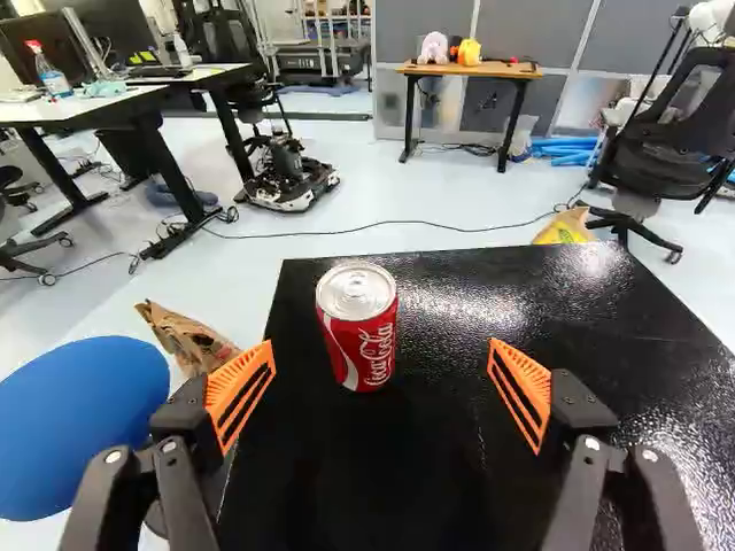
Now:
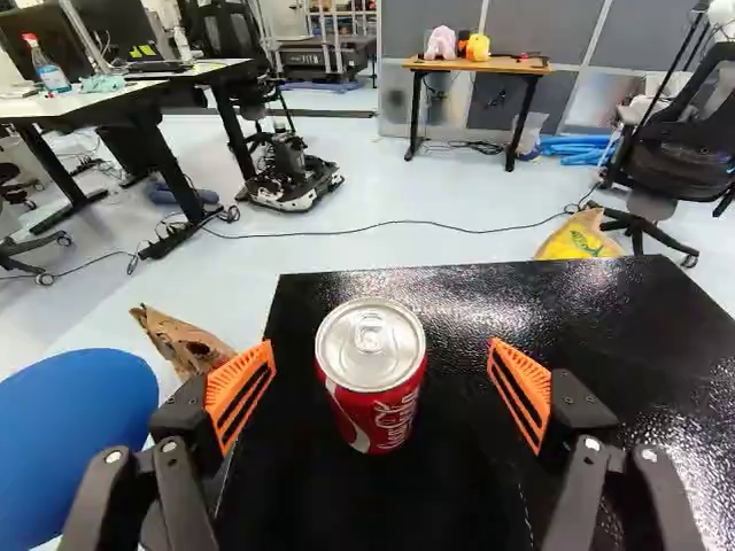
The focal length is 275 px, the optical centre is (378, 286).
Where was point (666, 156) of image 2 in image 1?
[648, 156]
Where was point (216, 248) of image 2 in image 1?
[216, 248]
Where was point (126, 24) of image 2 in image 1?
[127, 31]
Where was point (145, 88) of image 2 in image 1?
[146, 93]
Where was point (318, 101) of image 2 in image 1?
[315, 104]
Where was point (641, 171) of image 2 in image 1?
[625, 171]
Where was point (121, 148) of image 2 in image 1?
[120, 151]
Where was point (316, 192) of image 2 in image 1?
[313, 193]
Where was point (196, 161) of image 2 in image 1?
[196, 163]
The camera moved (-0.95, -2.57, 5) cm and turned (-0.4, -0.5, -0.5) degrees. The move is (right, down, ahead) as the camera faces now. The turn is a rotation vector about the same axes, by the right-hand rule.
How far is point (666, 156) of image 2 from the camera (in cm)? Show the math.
Match in image 1: (648, 156)
Lens distortion: too large to triangulate
Depth by eye ≈ 123.3 cm
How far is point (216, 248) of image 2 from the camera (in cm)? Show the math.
Match in image 1: (216, 248)
Lens distortion: small
With the camera's turn undone = (216, 248) rotated by (0.4, 0.5, 0.5) degrees = (219, 245)
Parallax in x = 219 − 216 = 3 px, too small to triangulate
Depth by eye ≈ 165.8 cm
